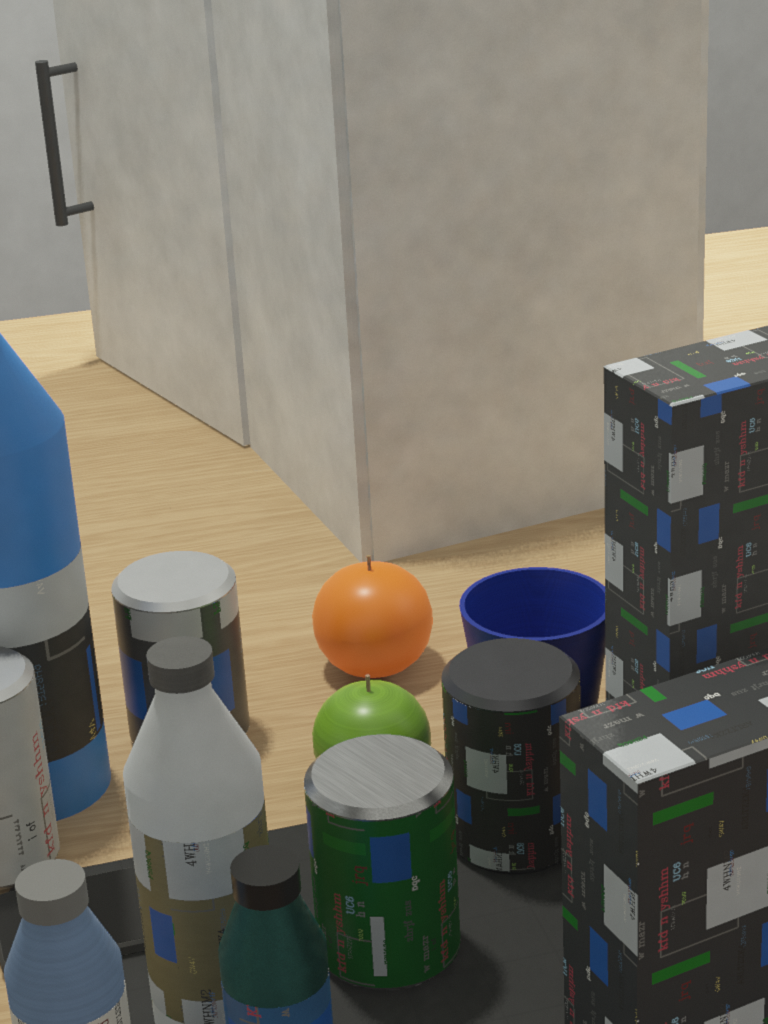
Prompt: I want to know how far the can at [384, 860] is from the bottle at [62, 953]. Roughly is fine.
Response: 18 cm.

Prompt: I want to know how far the surface at [745, 469] is from the surface at [29, 435]. Roughly is fine.
Response: 40 cm.

Prompt: I want to know how far the surface at [60, 463] is from the surface at [29, 374]. Roughly is fine.
Response: 5 cm.

Prompt: I want to know how far the surface at [99, 324] is from the surface at [122, 639]. Roughly is fine.
Response: 66 cm.

